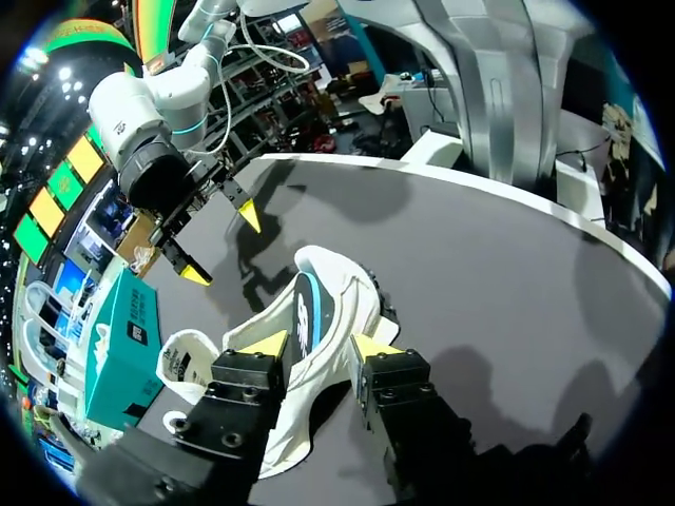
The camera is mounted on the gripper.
The estimated depth of pixel <330, 261> from the camera is 0.17 meters.
The depth at pixel <218, 347> is 0.31 meters.
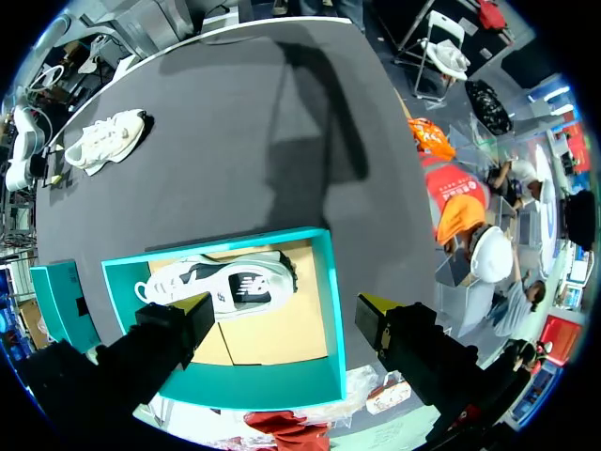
The estimated depth of pixel <241, 146> from the camera is 0.36 meters.
The depth at pixel <405, 78> is 1.19 meters.
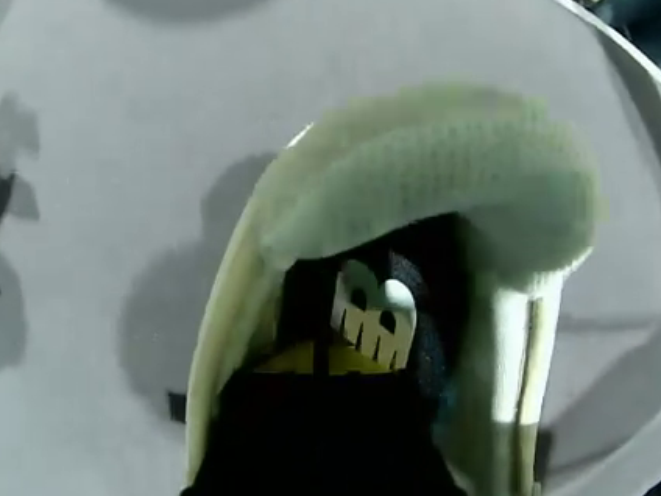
The estimated depth of pixel <237, 63> from the camera is 0.15 meters.
The depth at pixel <147, 52> is 0.14 meters.
